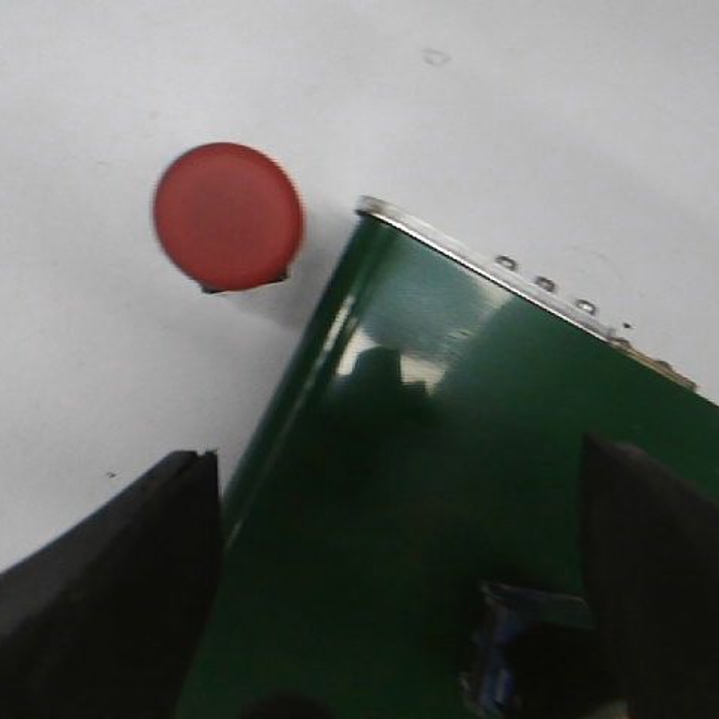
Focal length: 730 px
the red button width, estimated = 4 cm
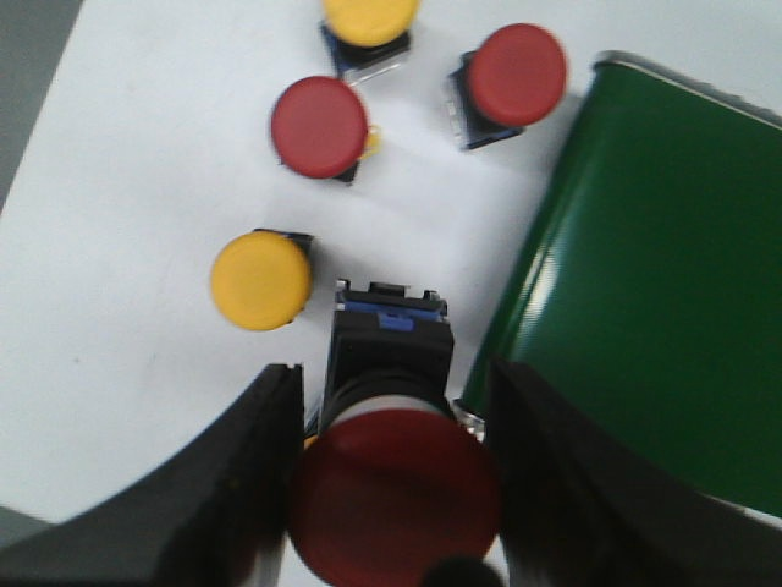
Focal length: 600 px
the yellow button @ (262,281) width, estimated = 4 cm
